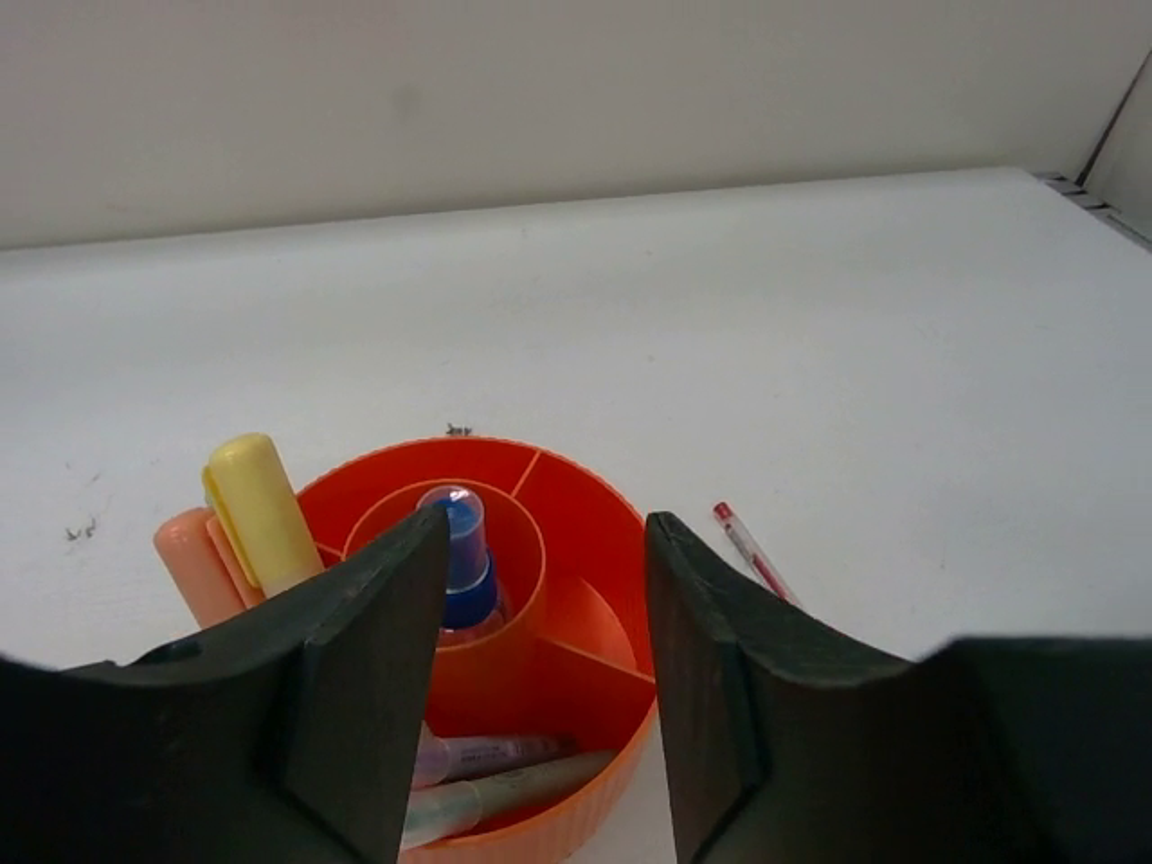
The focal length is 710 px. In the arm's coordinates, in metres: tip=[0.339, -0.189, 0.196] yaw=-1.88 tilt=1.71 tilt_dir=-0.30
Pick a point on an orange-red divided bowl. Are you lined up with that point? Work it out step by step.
Orange-red divided bowl: at (566, 666)
Going straight down, the gripper lands at: (529, 744)
Gap right in the picture ≈ 0.010 m
Gap up in the picture ≈ 0.017 m
Picture right, in the arm's axes = (cos(yaw), sin(yaw)) = (cos(-1.88), sin(-1.88)) = (-0.304, -0.953)
Picture up, in the arm's axes = (-sin(yaw), cos(yaw)) = (0.953, -0.304)
Move = gap right · picture right + gap up · picture up = 0.010 · (-0.304, -0.953) + 0.017 · (0.953, -0.304) = (0.013, -0.015) m
Goal = tip + move = (0.339, -0.189) + (0.013, -0.015) = (0.352, -0.204) m
Distance to move = √(0.013² + (-0.015)²) = 0.01985 m
Lined up (within 0.02 m)? 0.01985 < 0.02, so yes
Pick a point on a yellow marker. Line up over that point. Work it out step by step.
Yellow marker: at (245, 481)
Going straight down, the gripper lands at: (529, 744)
Gap right in the picture ≈ -0.085 m
Gap up in the picture ≈ 0.038 m
Picture right, in the arm's axes = (cos(yaw), sin(yaw)) = (cos(-1.88), sin(-1.88)) = (-0.304, -0.953)
Picture up, in the arm's axes = (-sin(yaw), cos(yaw)) = (0.953, -0.304)
Move = gap right · picture right + gap up · picture up = -0.085 · (-0.304, -0.953) + 0.038 · (0.953, -0.304) = (0.062, 0.069) m
Goal = tip + move = (0.339, -0.189) + (0.062, 0.069) = (0.401, -0.120) m
Distance to move = √(0.062² + 0.069²) = 0.093 m
Lined up before the move (within 0.02 m)? 0.093 ≥ 0.02, so no
